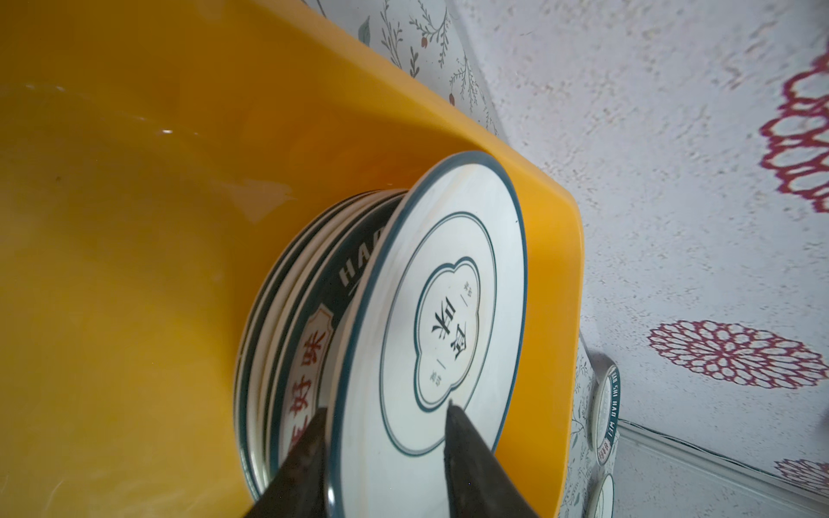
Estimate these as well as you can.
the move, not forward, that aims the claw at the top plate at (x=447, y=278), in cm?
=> right by 2.7 centimeters and up by 2.2 centimeters
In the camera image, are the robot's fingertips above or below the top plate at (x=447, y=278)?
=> below
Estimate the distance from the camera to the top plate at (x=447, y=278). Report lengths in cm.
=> about 12.9 centimeters
